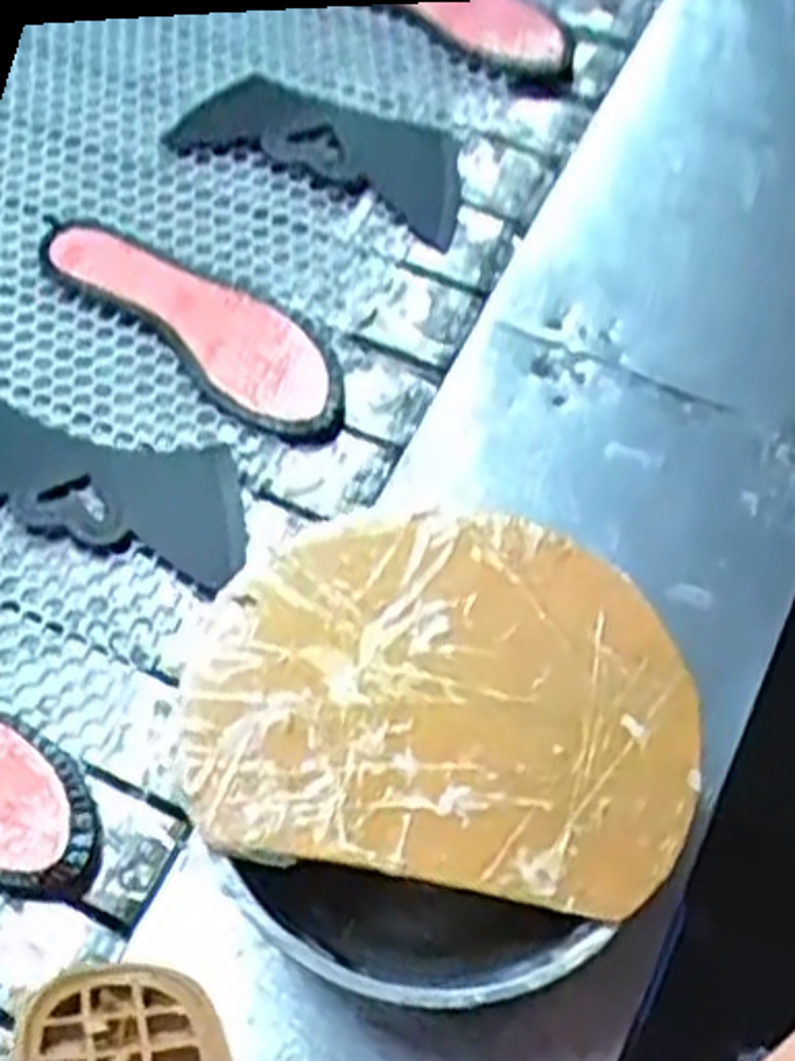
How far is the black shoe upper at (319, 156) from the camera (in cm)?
89.6
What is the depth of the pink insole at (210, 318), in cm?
82.3
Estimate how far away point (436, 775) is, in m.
0.594
